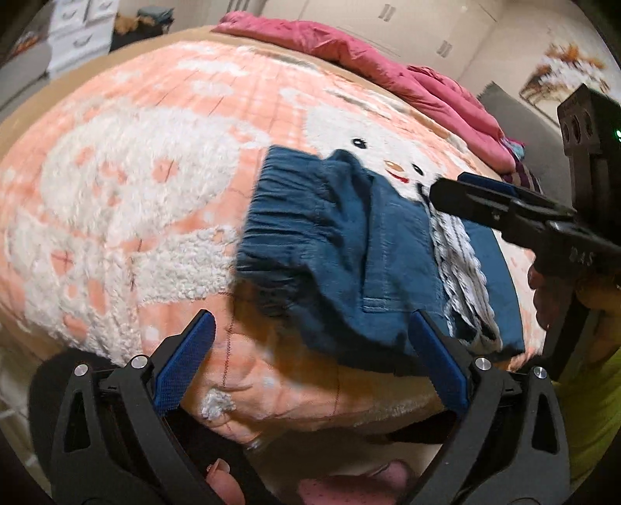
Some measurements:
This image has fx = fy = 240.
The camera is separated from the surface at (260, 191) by 123 millimetres.
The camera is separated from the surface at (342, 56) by 787 millimetres.
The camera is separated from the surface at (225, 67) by 335 millimetres.
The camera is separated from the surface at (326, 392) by 133 millimetres.
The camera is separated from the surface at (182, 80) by 255 millimetres.
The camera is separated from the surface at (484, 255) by 254 millimetres.
